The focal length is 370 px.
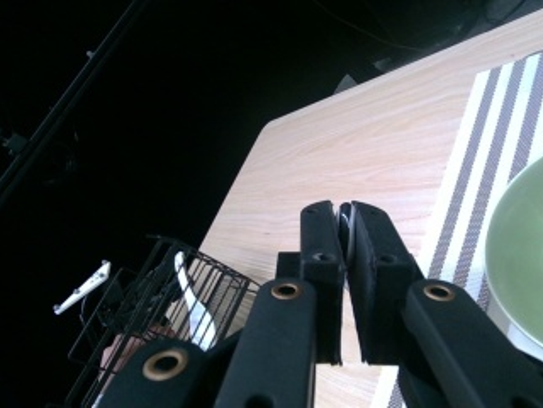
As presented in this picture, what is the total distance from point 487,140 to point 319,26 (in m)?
1.37

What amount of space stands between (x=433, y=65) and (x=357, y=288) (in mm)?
427

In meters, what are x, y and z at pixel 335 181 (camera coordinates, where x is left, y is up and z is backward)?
(-0.083, 0.029, -0.470)

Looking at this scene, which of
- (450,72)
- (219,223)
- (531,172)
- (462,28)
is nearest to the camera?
(531,172)

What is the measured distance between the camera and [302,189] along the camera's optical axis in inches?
20.61

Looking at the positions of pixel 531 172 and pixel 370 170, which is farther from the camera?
pixel 370 170

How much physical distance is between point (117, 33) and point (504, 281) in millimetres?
1236

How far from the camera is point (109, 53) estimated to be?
112.4cm

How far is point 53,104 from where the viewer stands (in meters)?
1.07

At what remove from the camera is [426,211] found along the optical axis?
32.4cm

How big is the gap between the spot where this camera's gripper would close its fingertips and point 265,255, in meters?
0.41

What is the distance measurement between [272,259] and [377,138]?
0.21 meters

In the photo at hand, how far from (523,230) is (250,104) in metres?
1.30

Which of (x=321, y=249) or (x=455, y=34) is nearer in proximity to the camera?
(x=321, y=249)

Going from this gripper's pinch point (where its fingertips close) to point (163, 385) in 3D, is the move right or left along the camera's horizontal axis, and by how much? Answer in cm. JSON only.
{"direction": "left", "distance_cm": 3.4}

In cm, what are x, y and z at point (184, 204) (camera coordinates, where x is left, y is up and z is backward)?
(29.9, -0.3, -130.5)

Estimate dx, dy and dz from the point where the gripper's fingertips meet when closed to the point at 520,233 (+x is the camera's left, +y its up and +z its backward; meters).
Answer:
(-0.120, -0.008, -0.082)

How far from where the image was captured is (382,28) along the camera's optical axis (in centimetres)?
147.5

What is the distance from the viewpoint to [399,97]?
0.45m

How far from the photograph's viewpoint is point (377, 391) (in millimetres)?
273

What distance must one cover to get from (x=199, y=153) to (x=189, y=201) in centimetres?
17.1

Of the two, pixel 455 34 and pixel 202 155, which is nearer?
pixel 202 155

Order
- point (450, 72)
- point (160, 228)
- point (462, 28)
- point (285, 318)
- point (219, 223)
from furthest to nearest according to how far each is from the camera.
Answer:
point (462, 28)
point (160, 228)
point (219, 223)
point (450, 72)
point (285, 318)

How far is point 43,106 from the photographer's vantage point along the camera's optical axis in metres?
1.06

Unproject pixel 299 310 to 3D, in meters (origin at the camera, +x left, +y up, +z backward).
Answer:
(-0.005, -0.019, -0.066)

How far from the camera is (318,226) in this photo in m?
0.10

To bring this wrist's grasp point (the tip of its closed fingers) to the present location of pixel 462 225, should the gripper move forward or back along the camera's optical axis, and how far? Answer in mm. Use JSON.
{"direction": "forward", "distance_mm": 177}
